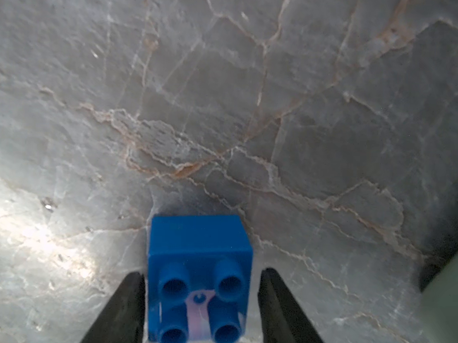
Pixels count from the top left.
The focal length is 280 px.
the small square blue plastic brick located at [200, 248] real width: 0.03 metres
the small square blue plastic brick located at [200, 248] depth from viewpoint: 0.08 metres
